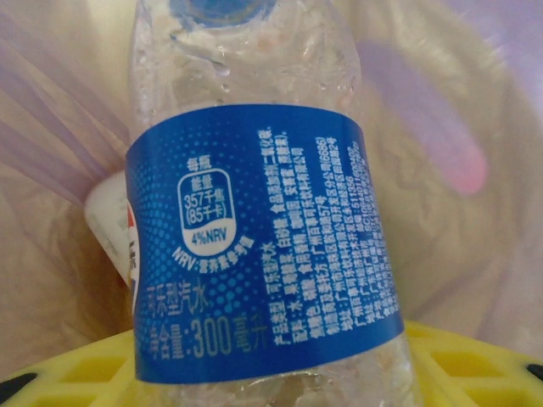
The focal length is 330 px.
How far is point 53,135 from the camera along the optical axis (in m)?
0.16

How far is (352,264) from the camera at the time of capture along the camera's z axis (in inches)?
2.52

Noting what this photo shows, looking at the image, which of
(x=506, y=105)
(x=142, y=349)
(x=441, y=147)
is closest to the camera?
(x=142, y=349)

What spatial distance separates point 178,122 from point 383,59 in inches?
4.54

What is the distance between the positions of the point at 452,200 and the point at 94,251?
0.27m

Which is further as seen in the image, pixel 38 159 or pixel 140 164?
pixel 38 159

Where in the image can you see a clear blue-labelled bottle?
(254, 237)

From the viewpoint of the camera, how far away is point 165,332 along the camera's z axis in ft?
0.20

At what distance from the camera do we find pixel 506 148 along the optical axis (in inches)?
5.01

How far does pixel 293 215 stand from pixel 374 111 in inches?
5.16

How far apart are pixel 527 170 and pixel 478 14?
0.194 ft

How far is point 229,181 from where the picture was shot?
0.203 feet

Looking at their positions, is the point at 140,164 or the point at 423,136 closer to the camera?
the point at 140,164

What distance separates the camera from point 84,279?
267 millimetres

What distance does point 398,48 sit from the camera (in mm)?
137

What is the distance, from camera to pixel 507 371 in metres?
0.06

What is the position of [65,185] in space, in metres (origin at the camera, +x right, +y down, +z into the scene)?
(-0.130, -0.012, 0.204)

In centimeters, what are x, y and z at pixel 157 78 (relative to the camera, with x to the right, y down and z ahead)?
(-2.6, -2.9, 7.5)
